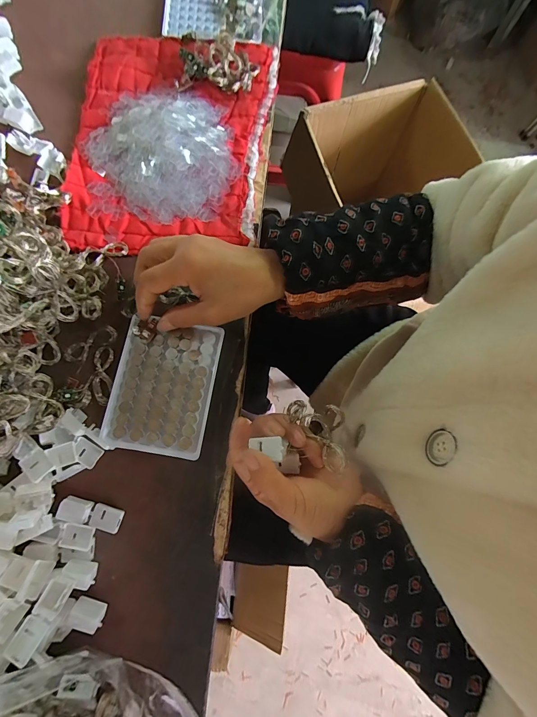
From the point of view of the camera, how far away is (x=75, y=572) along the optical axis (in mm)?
265

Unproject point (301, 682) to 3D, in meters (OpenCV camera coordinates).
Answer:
(0.093, 0.905, 0.869)

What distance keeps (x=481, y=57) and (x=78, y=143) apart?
187.4cm

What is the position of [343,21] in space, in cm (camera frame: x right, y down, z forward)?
(17.4, -78.7, 72.6)

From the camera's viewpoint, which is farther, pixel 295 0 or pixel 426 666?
pixel 295 0

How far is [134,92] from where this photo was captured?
0.38m

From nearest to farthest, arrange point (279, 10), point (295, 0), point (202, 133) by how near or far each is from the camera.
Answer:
point (202, 133), point (279, 10), point (295, 0)

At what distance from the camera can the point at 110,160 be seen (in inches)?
14.15

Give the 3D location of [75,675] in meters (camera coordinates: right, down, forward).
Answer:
(-0.151, 0.246, 0.242)

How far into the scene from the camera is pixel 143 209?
35.1 centimetres

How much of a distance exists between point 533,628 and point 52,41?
73.6 centimetres

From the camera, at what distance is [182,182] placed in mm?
356

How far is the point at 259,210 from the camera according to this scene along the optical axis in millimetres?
366

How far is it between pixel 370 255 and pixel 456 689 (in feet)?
1.15

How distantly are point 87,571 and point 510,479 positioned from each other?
0.33 meters

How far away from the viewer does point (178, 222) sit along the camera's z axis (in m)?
0.35

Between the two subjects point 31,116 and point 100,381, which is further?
point 31,116

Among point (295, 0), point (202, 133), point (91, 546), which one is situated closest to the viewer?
point (91, 546)

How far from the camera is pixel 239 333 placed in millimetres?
332

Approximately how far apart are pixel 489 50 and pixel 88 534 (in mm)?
2194

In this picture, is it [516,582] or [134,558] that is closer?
[516,582]

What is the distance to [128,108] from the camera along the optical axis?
1.241ft

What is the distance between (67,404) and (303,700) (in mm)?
1095
